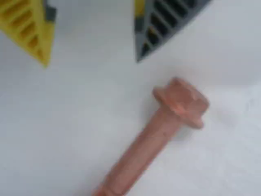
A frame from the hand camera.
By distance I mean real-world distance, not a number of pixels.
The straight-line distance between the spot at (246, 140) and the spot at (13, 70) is 21.6cm.
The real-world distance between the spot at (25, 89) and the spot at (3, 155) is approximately 5.8cm.
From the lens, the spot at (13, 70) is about 17.1cm away.
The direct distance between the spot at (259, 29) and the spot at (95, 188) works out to 20.9cm.
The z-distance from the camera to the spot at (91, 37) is 17.8cm.
